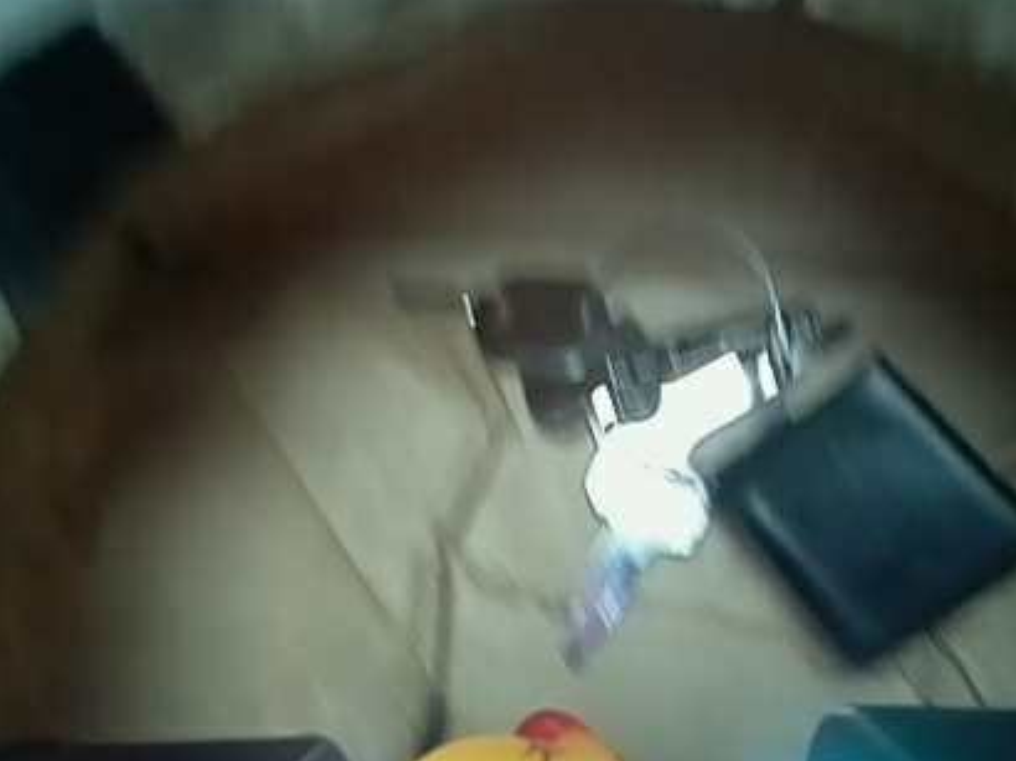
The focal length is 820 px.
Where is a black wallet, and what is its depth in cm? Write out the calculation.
Position in the image: (878, 514)
Endpoints: (801, 420), (958, 604)
Apparent span = √((958 − 801)² + (604 − 420)²) = 242 px
True span ≈ 4.5 cm
Distance from the camera = focal length × true span / apparent span = 820 × 4.5 / 242 = 15.2 cm
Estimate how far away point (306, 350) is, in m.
0.202
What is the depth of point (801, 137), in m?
0.174
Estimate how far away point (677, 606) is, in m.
0.182
